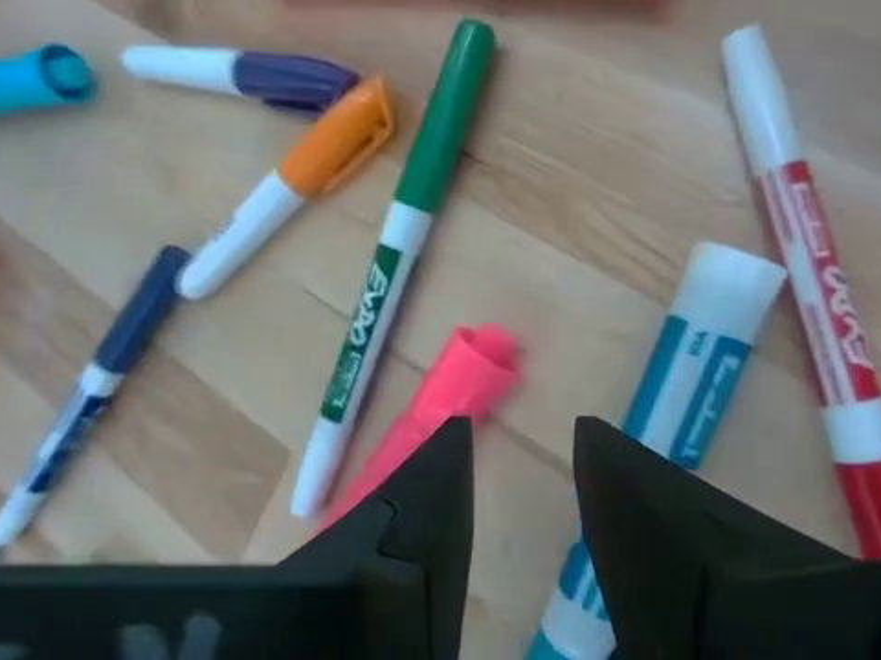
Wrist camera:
Relative to the jaws, the side-to-side position of the pink highlighter is 0.009 meters left.
The side of the gripper that the green-and-white dry-erase marker at (430, 167) is on is the left.
Aligning the TCP with the orange-capped white marker at (351, 129) requires a shift to the left.
The red-and-white dry-erase marker at (865, 450) is positioned to the gripper's right.
Going by the hand-eye camera, the hand must shift toward the green-and-white dry-erase marker at (430, 167) up.
For the arm to point straight at the red-and-white dry-erase marker at (865, 450), its up/down shift in the gripper's own frame is 0.005 meters down.
